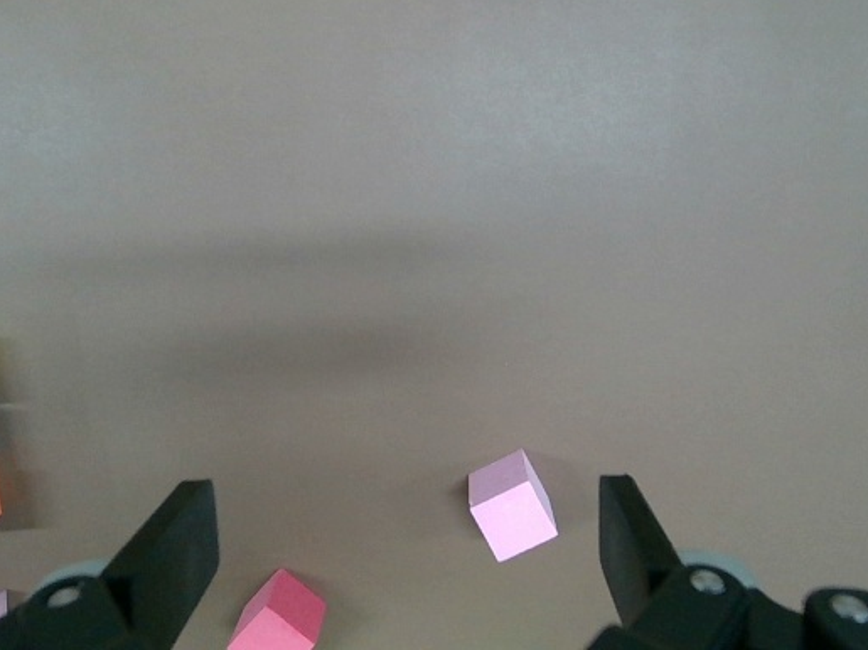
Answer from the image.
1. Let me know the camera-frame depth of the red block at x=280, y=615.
23.5 inches
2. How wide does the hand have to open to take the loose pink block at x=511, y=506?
2.6 inches
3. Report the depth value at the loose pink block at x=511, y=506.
22.7 inches
